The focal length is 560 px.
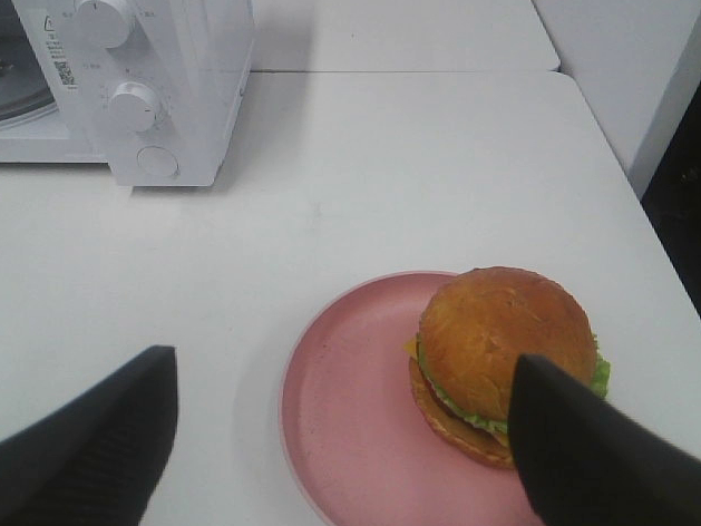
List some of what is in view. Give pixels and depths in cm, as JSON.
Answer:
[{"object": "pink plate", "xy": [351, 426], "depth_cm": 36.9}]

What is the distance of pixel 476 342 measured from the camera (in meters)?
0.30

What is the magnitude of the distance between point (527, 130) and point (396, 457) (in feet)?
1.31

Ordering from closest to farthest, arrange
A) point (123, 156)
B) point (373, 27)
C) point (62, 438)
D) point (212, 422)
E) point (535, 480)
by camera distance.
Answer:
point (62, 438) → point (535, 480) → point (212, 422) → point (123, 156) → point (373, 27)

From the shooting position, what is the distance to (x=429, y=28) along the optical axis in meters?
0.77

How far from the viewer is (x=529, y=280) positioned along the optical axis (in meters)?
0.33

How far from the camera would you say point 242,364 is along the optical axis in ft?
1.35

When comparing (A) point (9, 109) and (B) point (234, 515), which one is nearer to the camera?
(B) point (234, 515)

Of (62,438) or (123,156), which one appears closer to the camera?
(62,438)

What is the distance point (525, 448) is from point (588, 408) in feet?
0.07

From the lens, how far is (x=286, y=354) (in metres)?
0.42

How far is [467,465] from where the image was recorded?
351mm

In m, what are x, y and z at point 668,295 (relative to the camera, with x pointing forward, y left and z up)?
(0.452, -0.255, -0.026)

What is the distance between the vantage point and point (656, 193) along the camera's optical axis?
1.921ft

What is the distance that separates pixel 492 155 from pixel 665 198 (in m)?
0.19

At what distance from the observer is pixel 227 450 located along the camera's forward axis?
1.209 feet

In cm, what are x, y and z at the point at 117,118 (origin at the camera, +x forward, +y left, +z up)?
(45.5, 19.1, 11.8)

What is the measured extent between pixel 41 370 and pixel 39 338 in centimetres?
3.1
